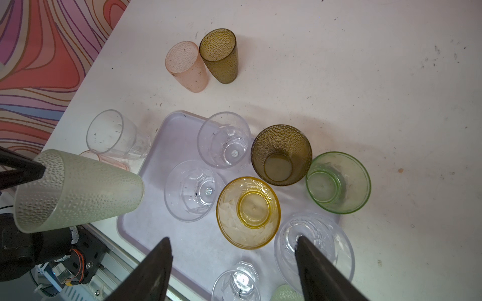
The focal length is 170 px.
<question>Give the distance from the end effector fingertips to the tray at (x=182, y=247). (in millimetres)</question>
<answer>265mm</answer>
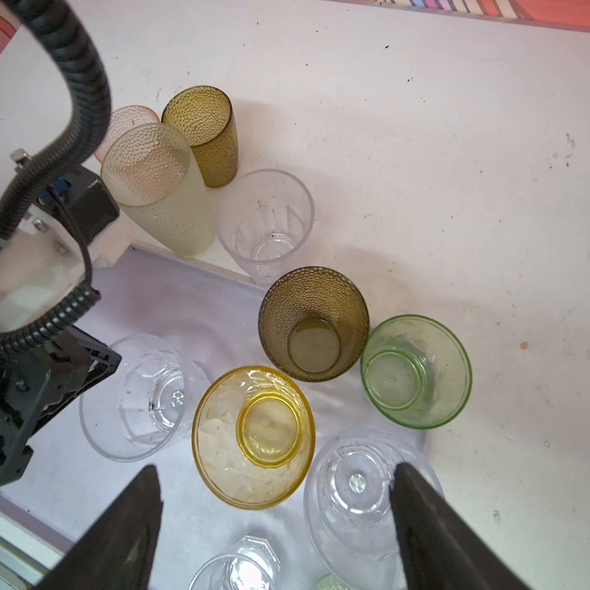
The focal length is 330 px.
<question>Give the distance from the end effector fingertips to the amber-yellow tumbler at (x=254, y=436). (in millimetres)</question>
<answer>220mm</answer>
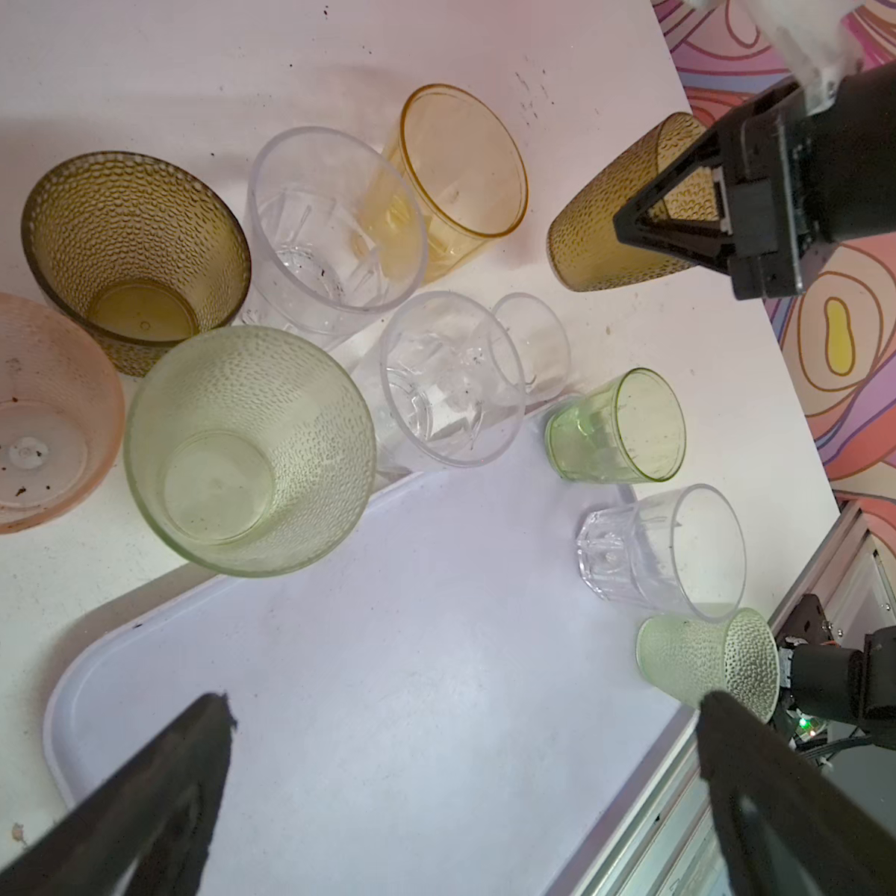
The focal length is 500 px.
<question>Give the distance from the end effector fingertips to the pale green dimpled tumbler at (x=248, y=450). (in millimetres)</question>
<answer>212mm</answer>
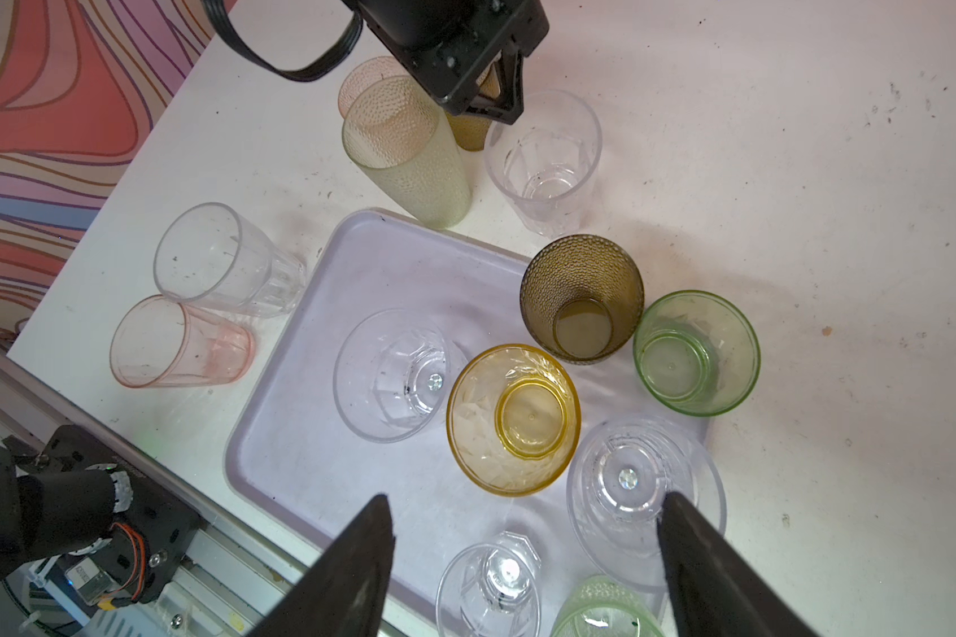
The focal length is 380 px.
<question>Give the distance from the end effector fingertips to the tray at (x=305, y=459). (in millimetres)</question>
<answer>322mm</answer>
